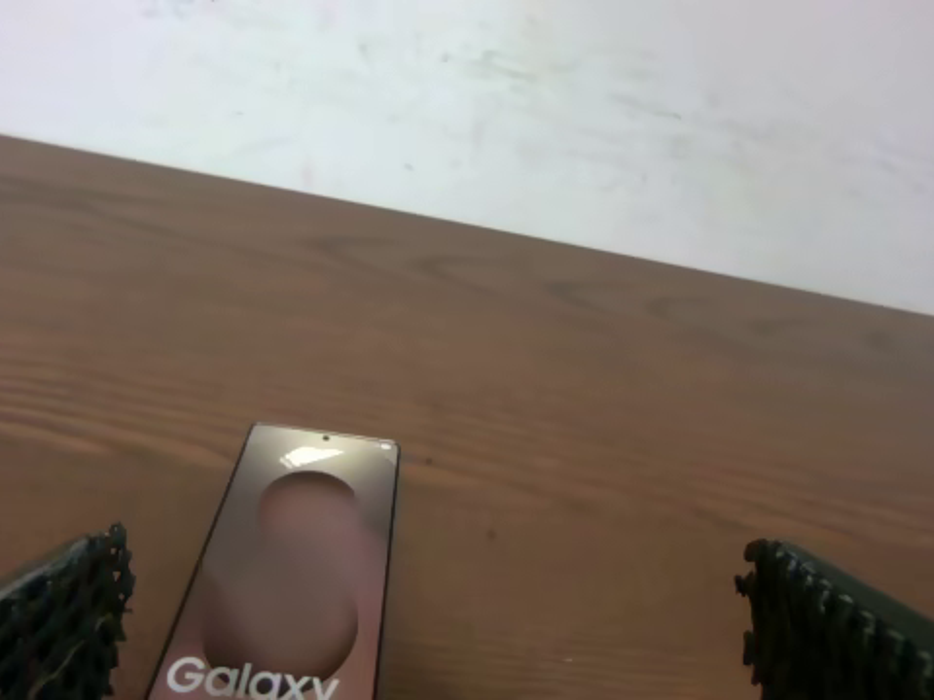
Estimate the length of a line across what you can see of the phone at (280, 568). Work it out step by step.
Actual span ≈ 7.6 cm
Endpoints: (199, 560), (385, 579)
Apparent span = sqrt((385 - 199)^2 + (579 - 560)^2) = 187 px
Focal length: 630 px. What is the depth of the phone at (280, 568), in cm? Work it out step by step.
Distance = focal length * actual span / apparent span = 630 * 7.6 / 187 = 25.6 cm
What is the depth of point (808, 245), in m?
0.66
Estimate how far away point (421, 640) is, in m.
0.25
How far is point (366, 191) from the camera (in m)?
0.59
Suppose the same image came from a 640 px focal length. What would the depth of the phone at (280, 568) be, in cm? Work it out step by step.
Distance = focal length * actual span / apparent span = 640 * 7.6 / 187 = 26.0 cm
